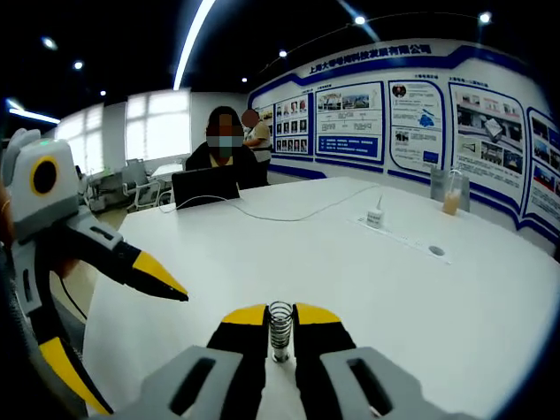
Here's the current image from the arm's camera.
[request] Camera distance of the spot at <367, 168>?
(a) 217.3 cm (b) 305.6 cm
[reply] (a) 217.3 cm
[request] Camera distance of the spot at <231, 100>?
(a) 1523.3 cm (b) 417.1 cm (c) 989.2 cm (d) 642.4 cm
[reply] (b) 417.1 cm
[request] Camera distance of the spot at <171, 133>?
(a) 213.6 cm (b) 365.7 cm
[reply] (b) 365.7 cm
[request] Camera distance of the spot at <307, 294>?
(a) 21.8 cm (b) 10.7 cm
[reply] (a) 21.8 cm
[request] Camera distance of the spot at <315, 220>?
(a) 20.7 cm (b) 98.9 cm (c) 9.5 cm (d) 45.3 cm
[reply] (d) 45.3 cm
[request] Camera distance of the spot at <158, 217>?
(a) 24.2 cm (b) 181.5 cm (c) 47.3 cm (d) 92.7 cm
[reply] (c) 47.3 cm
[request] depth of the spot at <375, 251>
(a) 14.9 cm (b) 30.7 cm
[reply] (b) 30.7 cm
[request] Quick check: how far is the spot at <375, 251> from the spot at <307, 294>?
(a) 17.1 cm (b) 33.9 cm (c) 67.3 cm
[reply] (a) 17.1 cm
